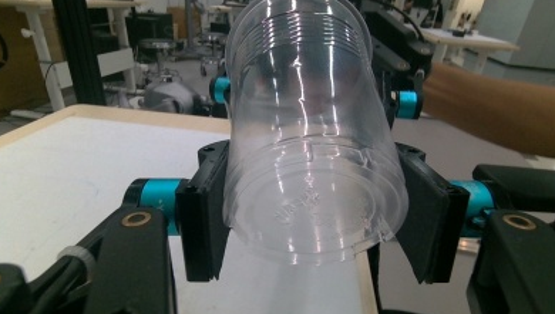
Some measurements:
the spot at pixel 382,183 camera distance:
0.082 m
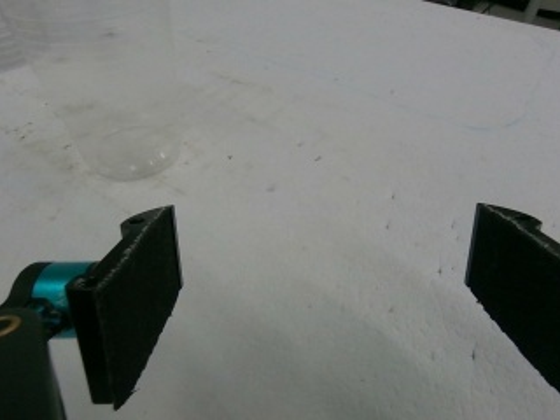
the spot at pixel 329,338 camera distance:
0.124 m
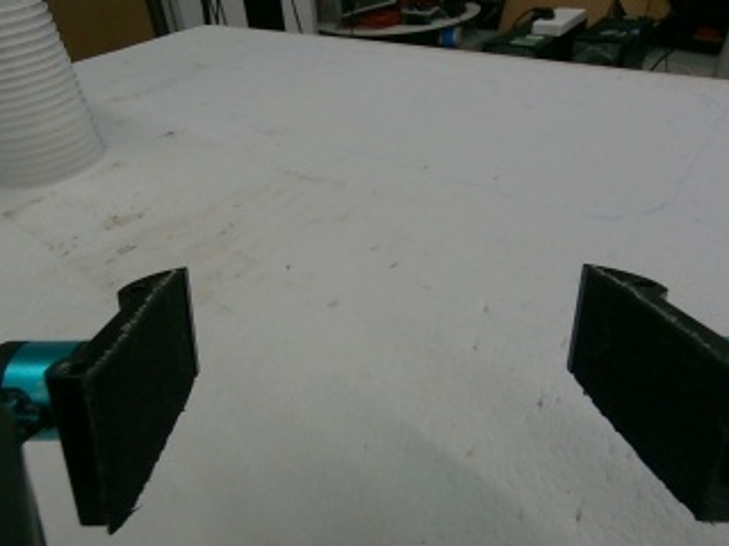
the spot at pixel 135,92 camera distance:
0.423 m
